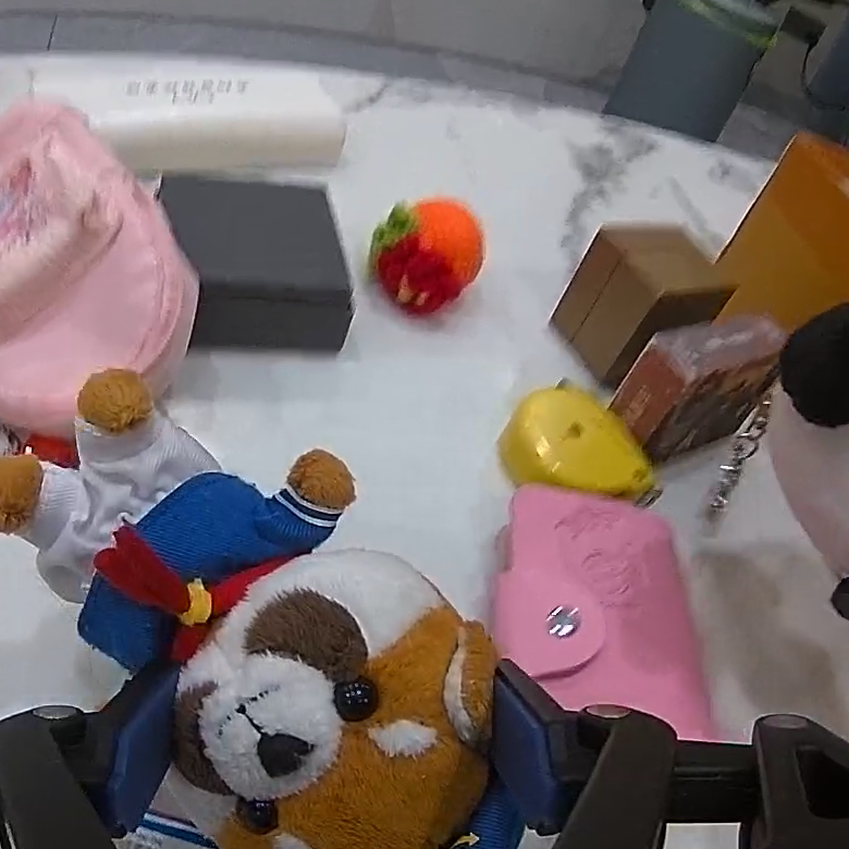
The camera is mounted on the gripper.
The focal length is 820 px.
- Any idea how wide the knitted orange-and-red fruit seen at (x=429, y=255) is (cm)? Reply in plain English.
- To fit around the knitted orange-and-red fruit seen at (x=429, y=255), the fingers should spread 5.3 cm.
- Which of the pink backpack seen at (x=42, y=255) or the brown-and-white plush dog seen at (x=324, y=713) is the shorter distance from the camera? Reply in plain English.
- Looking at the pink backpack seen at (x=42, y=255) and the brown-and-white plush dog seen at (x=324, y=713), the camera sits closer to the brown-and-white plush dog.
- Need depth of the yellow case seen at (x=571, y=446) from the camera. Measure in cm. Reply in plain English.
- The z-distance from the camera to the yellow case seen at (x=571, y=446) is 27.7 cm.
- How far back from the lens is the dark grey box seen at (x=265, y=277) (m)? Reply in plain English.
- The dark grey box seen at (x=265, y=277) has a depth from the camera of 0.289 m.
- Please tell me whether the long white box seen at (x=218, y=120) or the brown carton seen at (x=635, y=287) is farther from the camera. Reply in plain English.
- Between the long white box seen at (x=218, y=120) and the brown carton seen at (x=635, y=287), the one lying at greater depth is the long white box.
